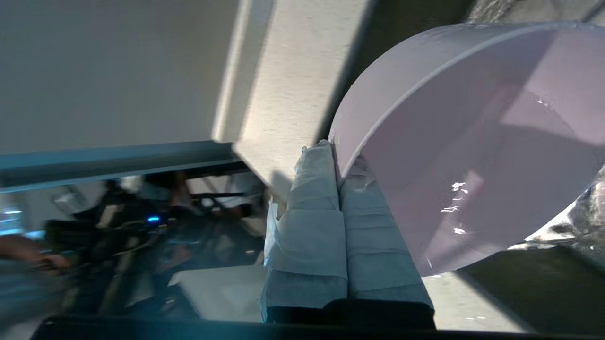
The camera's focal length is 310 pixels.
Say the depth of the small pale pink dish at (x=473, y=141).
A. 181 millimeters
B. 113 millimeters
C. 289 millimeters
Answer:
A
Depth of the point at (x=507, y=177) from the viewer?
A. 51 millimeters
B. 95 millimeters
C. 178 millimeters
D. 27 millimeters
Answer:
C
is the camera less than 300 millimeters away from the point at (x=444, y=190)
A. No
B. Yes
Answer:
B
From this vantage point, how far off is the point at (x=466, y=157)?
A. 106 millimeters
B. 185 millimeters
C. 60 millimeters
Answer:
B
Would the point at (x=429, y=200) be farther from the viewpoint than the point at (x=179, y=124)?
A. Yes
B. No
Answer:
B
